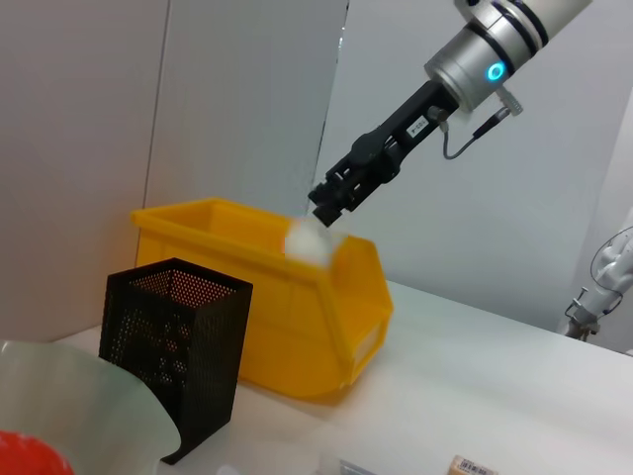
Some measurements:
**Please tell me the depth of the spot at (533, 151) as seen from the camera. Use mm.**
836 millimeters

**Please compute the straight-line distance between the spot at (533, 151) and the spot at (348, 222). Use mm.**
285 millimeters

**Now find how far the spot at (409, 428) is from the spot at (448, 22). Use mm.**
580 millimeters

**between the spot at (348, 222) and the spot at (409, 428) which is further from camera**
the spot at (348, 222)

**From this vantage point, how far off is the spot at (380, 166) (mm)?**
478 millimeters

